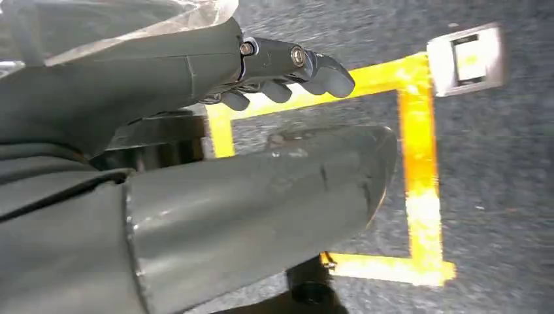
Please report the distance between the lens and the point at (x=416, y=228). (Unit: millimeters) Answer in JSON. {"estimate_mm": 661}
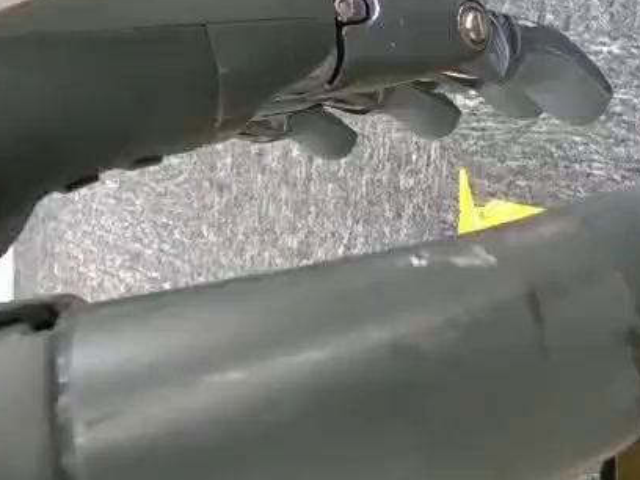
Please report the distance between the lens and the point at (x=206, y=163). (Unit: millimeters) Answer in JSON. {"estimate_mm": 1113}
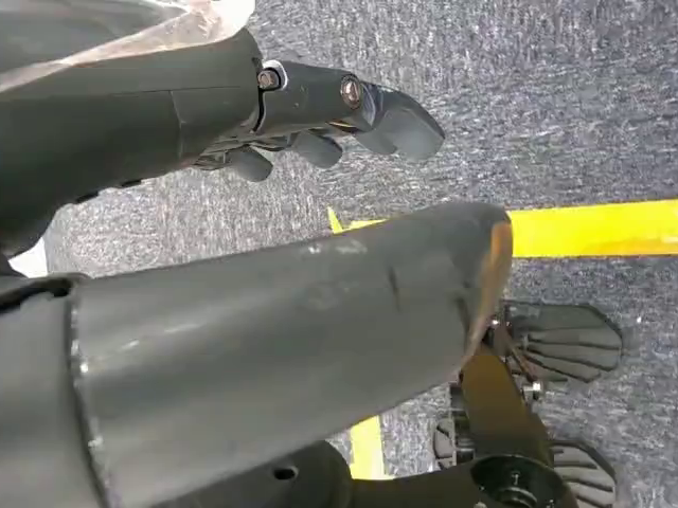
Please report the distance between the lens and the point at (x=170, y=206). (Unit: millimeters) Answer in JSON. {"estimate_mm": 1056}
